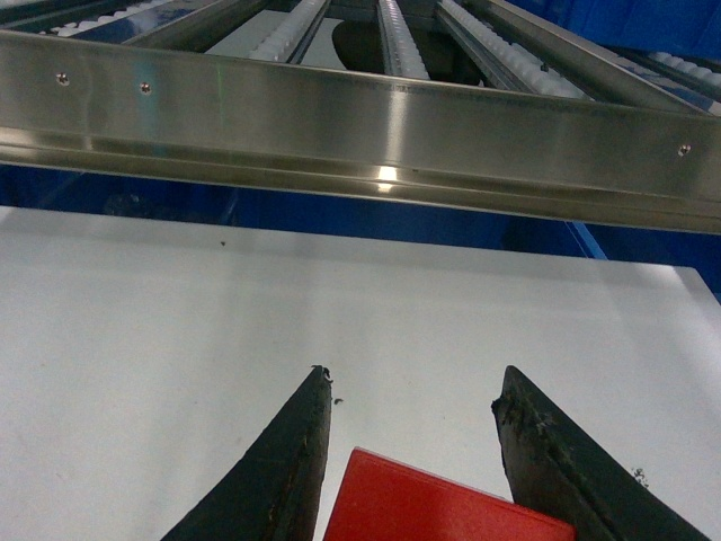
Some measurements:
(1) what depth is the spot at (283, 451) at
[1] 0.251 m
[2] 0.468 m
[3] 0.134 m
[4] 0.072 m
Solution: 4
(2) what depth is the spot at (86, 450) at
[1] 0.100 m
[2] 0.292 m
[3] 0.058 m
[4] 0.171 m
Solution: 2
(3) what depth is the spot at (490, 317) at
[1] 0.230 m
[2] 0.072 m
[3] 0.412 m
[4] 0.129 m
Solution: 3
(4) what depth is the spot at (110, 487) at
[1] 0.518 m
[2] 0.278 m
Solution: 2
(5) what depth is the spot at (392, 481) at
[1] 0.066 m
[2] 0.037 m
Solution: 1
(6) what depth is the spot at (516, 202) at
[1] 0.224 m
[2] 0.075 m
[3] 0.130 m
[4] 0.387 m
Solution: 4
